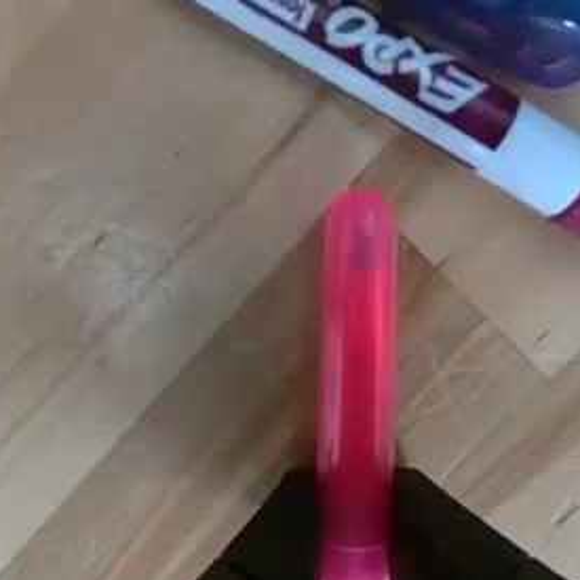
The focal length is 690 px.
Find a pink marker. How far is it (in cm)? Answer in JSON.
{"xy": [357, 382], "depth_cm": 10.0}
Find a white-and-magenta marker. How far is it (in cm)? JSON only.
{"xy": [522, 148], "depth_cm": 8.9}
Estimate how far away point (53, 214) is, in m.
0.097
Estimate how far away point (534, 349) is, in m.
0.106
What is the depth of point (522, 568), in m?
0.072
